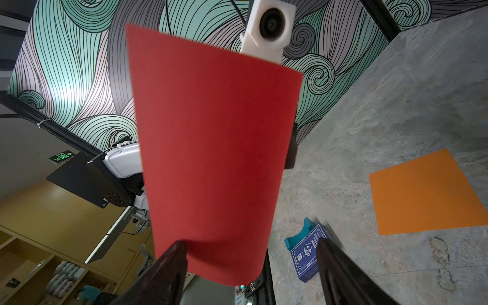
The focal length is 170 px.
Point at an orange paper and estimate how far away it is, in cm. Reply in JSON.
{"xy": [424, 196], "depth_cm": 25.0}
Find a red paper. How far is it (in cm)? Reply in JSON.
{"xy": [216, 100], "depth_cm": 6.8}
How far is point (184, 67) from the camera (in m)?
0.06
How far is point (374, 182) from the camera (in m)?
0.33
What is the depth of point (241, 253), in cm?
9.9
